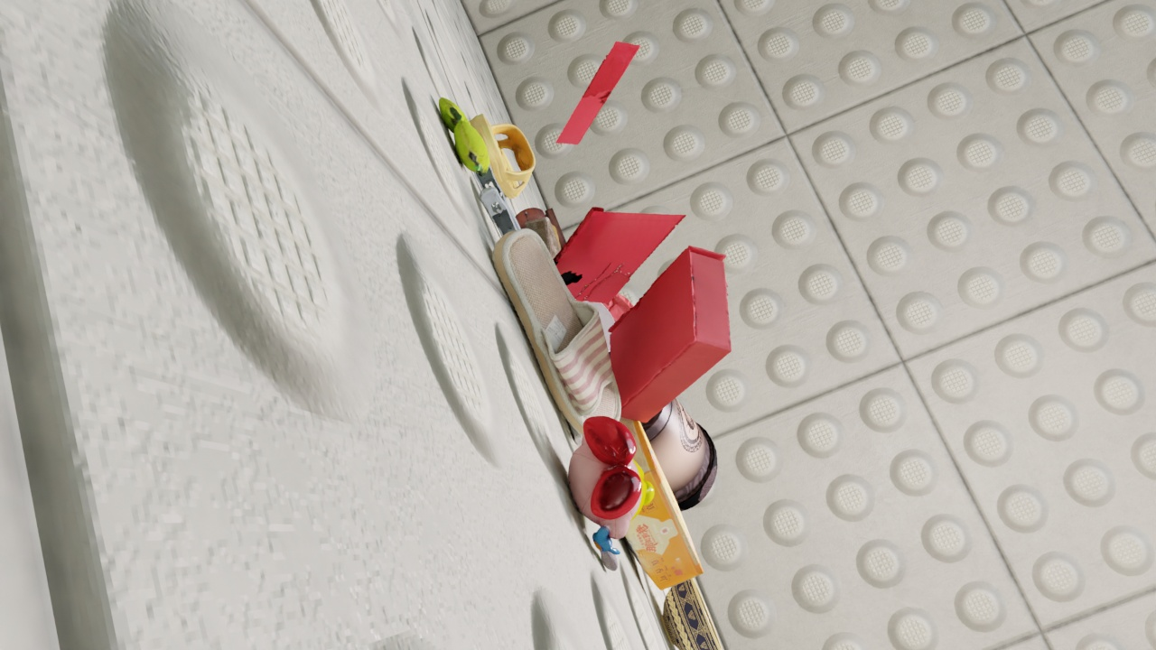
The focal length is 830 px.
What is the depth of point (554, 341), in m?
0.921
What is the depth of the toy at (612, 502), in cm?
79.6
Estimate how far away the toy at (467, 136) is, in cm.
100.4
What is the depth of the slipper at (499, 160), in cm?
140.8
